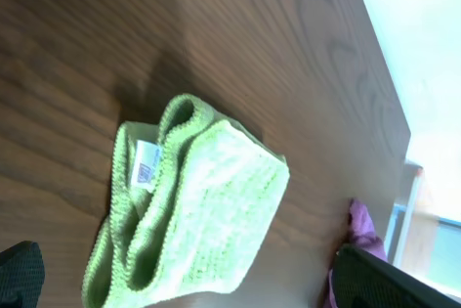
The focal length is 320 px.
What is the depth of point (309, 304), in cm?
50.2
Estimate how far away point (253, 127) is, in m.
0.288
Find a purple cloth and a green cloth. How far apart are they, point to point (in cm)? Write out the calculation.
Purple cloth: at (363, 239), depth ≈ 57.4 cm
Green cloth: at (181, 235), depth ≈ 18.2 cm
Offset in the image plane ≈ 34.9 cm
Depth offset = 57.4 - 18.2 = 39.2 cm
Total distance = √(offset in the image plane² + depth offset²) = √(34.9² + 39.2²) = 52.5 cm
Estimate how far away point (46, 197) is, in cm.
16.0
